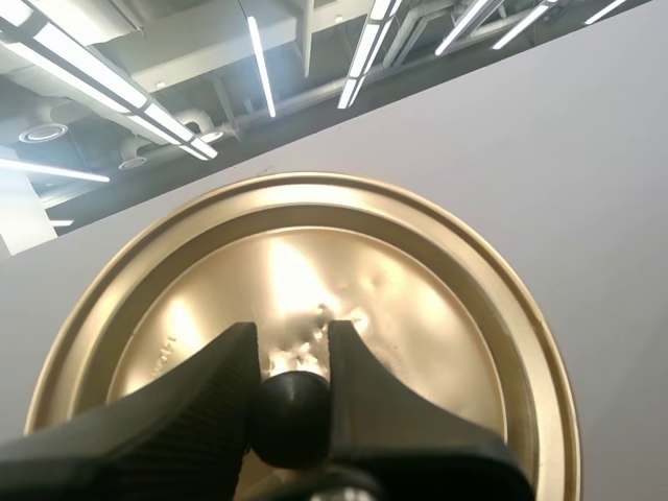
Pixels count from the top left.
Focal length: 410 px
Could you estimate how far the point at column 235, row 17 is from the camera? approx. 307.6 cm
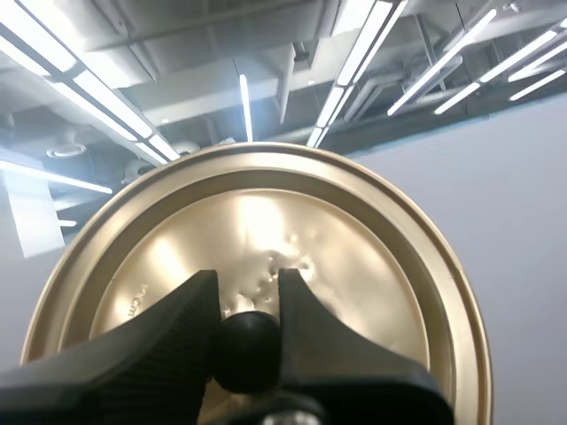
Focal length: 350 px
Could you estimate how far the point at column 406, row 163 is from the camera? approx. 46.9 cm
